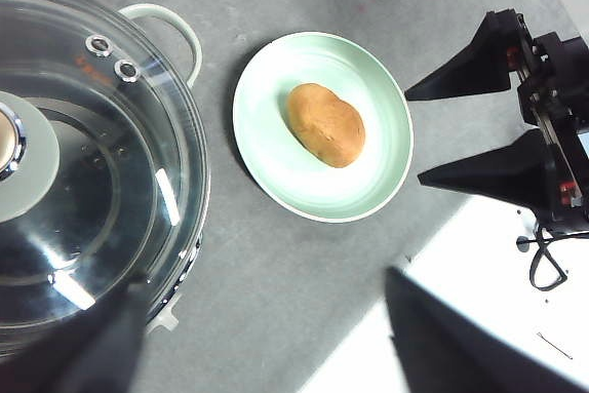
lens-to-potato distance: 46.4 cm
the potato physical width: 6.0 cm
the potato major axis length: 9.3 cm
